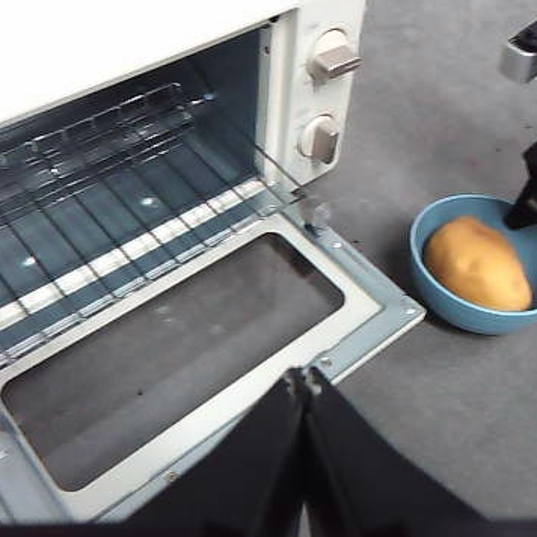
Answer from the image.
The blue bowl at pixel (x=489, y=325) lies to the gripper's right.
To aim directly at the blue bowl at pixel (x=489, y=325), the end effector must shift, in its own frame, down.
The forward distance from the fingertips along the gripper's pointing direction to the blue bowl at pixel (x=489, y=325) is 337 millimetres.
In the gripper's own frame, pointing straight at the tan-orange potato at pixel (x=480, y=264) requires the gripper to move down.
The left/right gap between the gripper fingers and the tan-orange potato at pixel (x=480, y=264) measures 128 millimetres to the right.
